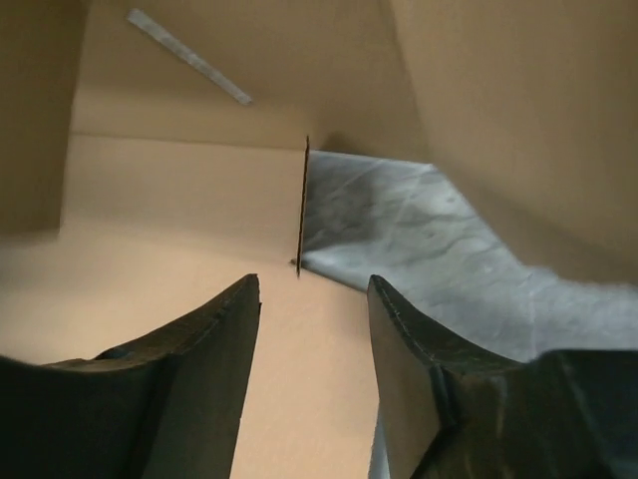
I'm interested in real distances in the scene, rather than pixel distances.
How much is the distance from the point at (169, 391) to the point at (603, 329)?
19.2 cm or so.
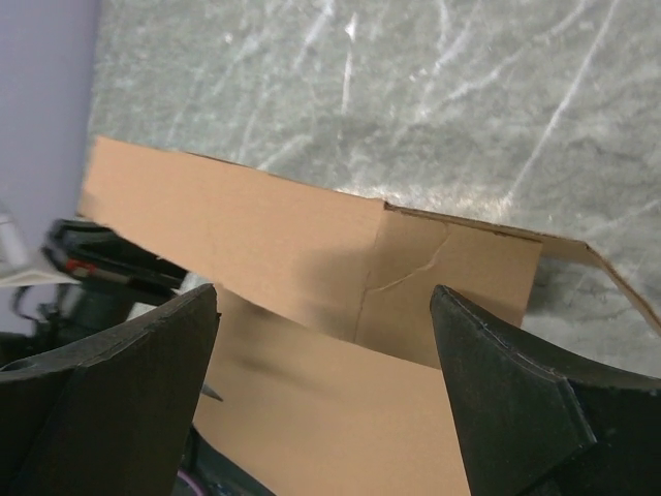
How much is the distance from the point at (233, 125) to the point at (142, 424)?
43.1 cm or so.
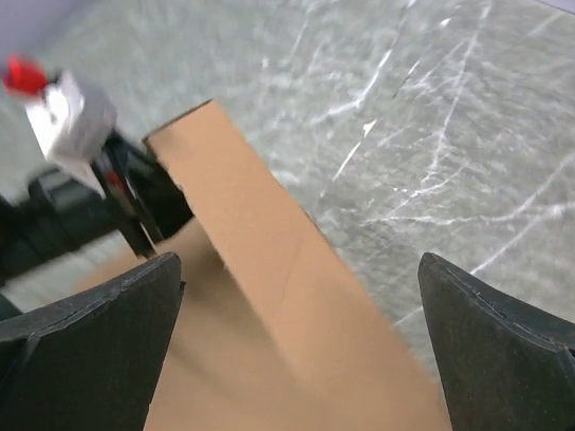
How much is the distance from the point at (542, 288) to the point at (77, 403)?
44.5 cm or so.
